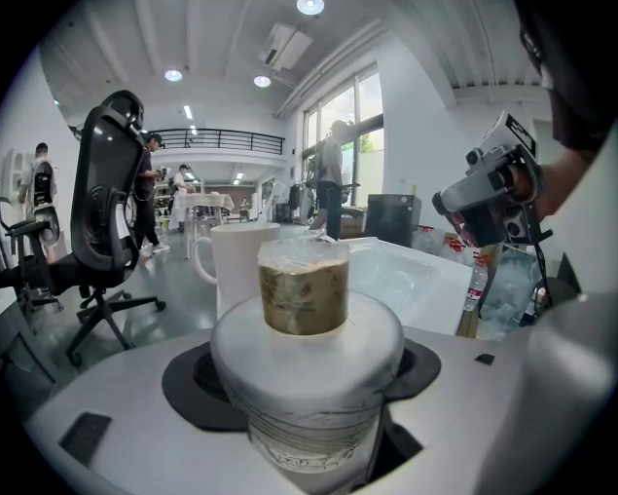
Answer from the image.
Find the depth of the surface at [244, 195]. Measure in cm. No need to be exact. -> Around 635 centimeters.
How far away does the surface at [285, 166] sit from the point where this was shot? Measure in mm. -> Around 5355 millimeters.
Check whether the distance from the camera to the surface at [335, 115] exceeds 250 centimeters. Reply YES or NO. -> YES
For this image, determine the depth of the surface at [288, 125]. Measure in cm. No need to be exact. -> That's 477 centimeters.
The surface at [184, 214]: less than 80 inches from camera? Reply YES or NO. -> YES
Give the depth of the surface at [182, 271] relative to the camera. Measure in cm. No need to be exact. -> 117 centimeters from the camera.
